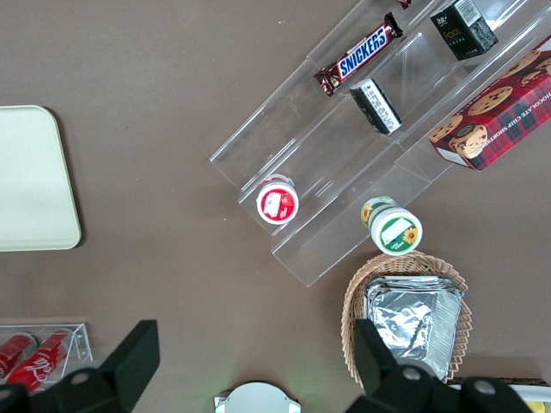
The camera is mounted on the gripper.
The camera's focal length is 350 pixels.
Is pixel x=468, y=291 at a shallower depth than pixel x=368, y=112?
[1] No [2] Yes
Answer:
[1]
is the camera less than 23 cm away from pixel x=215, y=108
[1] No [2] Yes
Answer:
[1]
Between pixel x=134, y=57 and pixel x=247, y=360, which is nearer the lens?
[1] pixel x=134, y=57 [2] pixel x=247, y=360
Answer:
[1]
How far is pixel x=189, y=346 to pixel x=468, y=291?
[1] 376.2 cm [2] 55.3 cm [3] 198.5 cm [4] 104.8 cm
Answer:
[2]
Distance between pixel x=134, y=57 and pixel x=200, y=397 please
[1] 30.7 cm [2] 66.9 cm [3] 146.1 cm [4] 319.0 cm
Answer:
[2]
